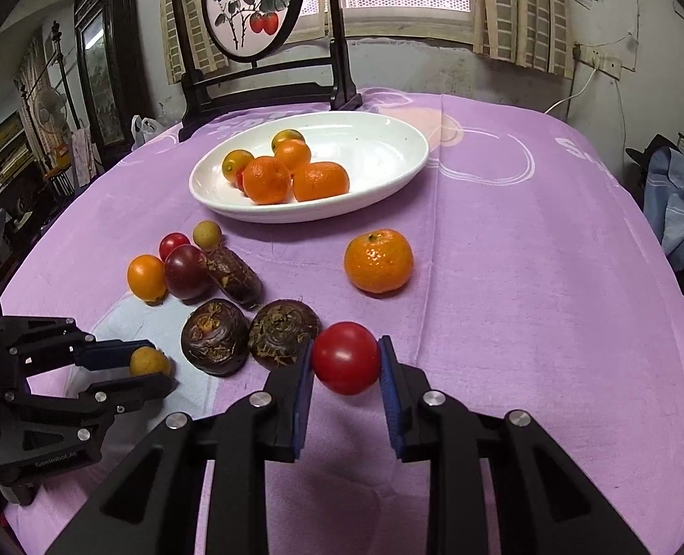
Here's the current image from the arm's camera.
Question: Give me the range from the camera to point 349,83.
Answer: about 15.9 inches

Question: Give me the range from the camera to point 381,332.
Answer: about 6.3 inches

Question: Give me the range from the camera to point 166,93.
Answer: about 43.7 inches

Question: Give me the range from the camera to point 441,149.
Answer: about 11.4 inches

